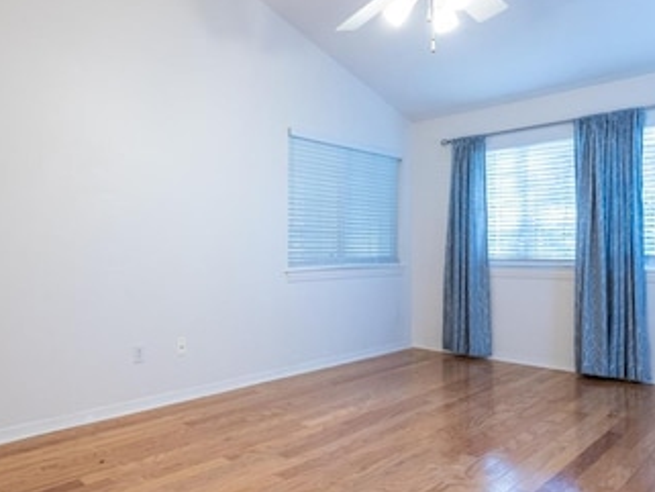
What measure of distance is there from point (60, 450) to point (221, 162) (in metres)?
2.27

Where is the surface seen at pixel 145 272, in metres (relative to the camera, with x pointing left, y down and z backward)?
(1.27, 0.18, -2.88)

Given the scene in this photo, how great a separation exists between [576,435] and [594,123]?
2796 millimetres

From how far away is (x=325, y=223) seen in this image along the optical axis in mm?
4482

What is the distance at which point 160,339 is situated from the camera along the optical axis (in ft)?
9.71

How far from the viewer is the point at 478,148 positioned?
5212mm

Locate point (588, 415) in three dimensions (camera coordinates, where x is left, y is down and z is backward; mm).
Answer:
(-1616, 1138, -3548)

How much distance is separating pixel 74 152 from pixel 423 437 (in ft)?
8.87

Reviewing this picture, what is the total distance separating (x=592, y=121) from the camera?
472 centimetres

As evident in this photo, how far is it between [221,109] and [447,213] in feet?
9.47

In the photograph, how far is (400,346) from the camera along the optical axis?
5495 millimetres

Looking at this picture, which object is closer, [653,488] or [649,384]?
[653,488]

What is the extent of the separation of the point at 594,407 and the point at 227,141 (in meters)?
3.25

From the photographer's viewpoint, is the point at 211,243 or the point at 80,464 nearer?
the point at 80,464

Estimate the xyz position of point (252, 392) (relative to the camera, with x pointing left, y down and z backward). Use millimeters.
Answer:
(623, 1138, -3411)

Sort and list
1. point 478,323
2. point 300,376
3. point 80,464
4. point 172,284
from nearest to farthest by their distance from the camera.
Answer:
point 80,464 < point 172,284 < point 300,376 < point 478,323

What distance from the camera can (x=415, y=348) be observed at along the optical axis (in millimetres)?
5602

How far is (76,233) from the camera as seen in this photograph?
2.49 metres

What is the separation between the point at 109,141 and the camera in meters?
2.67

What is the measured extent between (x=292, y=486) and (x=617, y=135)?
4.05 meters

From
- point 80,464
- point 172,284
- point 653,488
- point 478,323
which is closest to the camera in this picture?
point 80,464

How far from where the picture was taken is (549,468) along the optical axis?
260 cm
